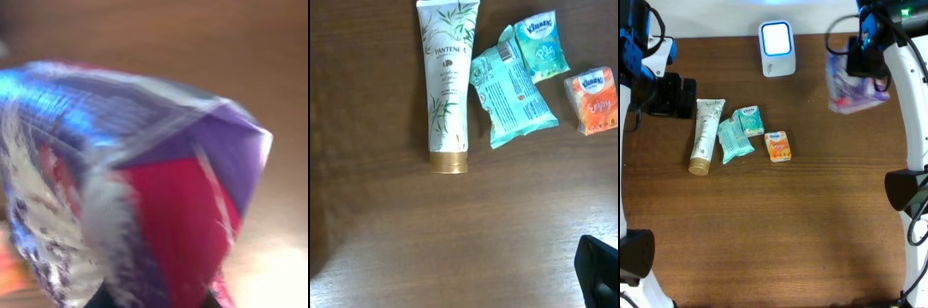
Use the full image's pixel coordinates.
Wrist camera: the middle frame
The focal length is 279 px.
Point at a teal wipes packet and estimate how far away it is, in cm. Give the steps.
Location: (513, 97)
Edge pixels: (492, 47), (525, 135)
Size in pixels = √((525 − 492)² + (135 − 47)²) = 94 px
True size ≈ 11.1 cm
Depth = focal length × true size ÷ size in pixels = 279 × 11.1 ÷ 94 = 32.9 cm
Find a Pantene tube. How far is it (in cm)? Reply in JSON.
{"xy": [447, 86], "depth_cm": 32.1}
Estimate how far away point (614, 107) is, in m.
0.340
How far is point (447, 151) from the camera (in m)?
0.325
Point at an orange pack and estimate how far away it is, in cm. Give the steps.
Location: (596, 101)
Edge pixels: (586, 72), (603, 131)
Size in pixels = √((603 − 586)² + (131 − 72)²) = 61 px
True size ≈ 7.6 cm
Depth = focal length × true size ÷ size in pixels = 279 × 7.6 ÷ 61 = 34.8 cm
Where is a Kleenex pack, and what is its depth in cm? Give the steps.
Location: (543, 44)
Edge pixels: (533, 17), (552, 76)
Size in pixels = √((552 − 533)² + (76 − 17)²) = 62 px
True size ≈ 7.2 cm
Depth = focal length × true size ÷ size in pixels = 279 × 7.2 ÷ 62 = 32.4 cm
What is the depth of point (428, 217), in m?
0.391
